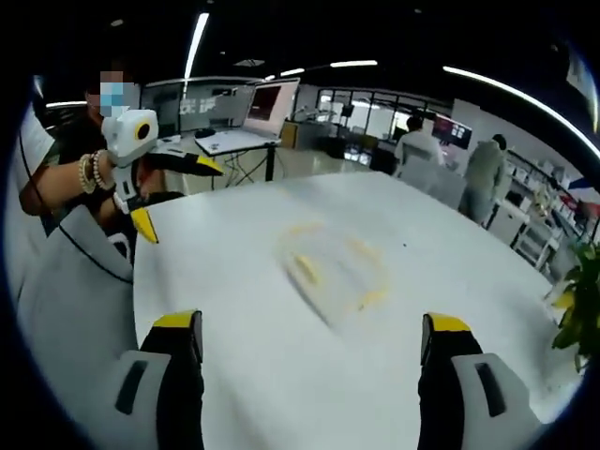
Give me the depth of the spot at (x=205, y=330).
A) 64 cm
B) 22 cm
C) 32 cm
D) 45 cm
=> B) 22 cm
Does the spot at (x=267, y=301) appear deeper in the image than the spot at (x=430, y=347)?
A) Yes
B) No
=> A) Yes
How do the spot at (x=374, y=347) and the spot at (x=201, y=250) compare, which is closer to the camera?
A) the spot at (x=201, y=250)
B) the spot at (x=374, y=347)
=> B) the spot at (x=374, y=347)
